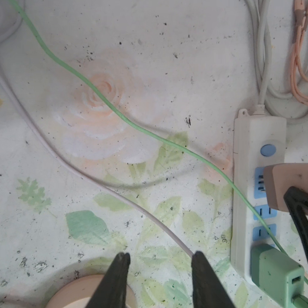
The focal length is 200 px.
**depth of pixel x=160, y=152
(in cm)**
22.2 cm

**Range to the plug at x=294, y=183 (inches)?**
7.1 in

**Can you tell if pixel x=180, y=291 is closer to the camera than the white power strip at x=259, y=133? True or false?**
false

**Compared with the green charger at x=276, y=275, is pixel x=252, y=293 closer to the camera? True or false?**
false

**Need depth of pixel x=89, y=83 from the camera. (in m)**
0.193 m

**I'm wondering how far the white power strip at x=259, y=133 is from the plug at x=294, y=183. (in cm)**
5.9 cm

